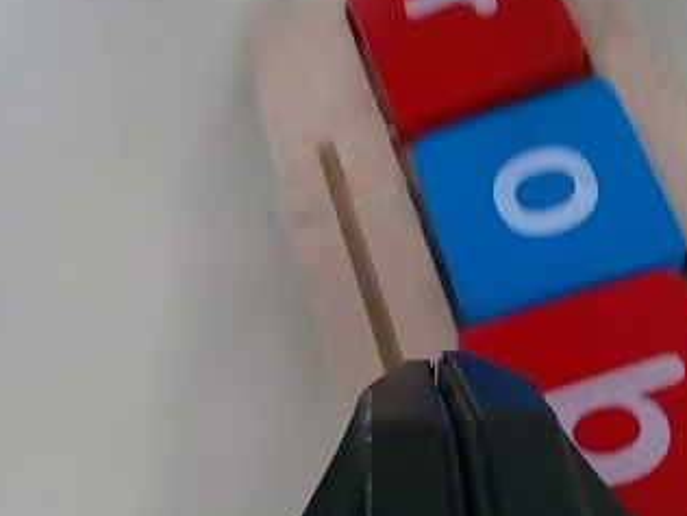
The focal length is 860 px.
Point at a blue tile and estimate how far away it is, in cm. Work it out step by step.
Position in the image: (544, 197)
Edge pixels: (432, 238), (650, 167)
Size in the image = √((650 - 432)² + (238 - 167)²) = 229 px
Actual size ≈ 3.4 cm
Depth = focal length · actual size / size in the image = 860 · 3.4 / 229 = 12.8 cm
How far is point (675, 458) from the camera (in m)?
0.105
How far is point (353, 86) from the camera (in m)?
0.152
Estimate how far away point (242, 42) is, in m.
0.175
